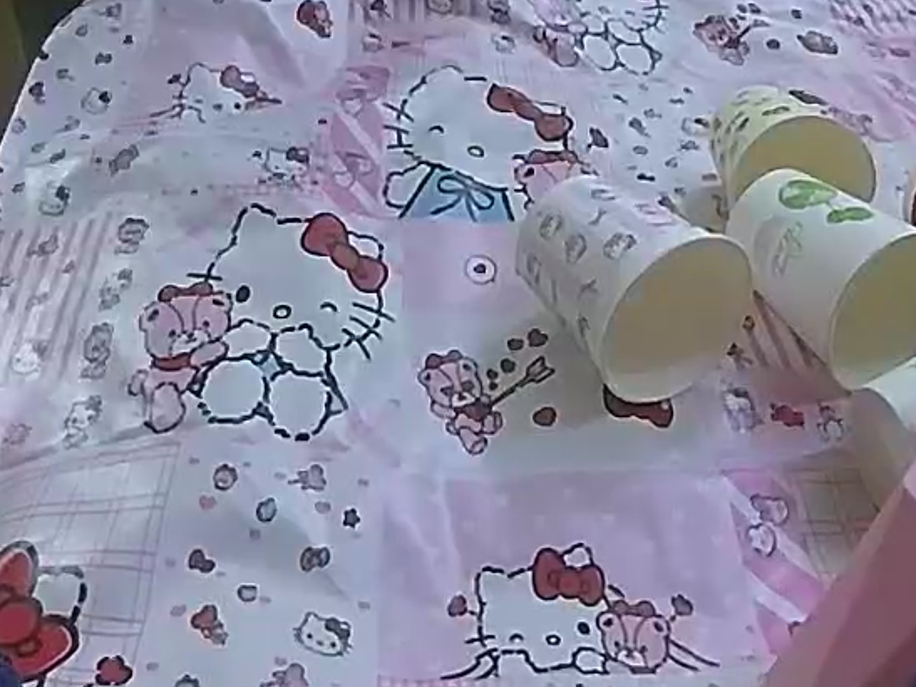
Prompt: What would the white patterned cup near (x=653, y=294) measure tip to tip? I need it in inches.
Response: close to 3.6 inches

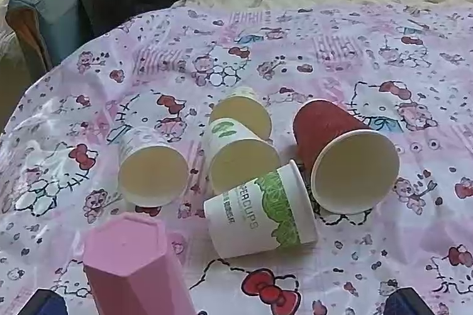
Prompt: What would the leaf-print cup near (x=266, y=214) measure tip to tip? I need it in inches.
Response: close to 3.2 inches

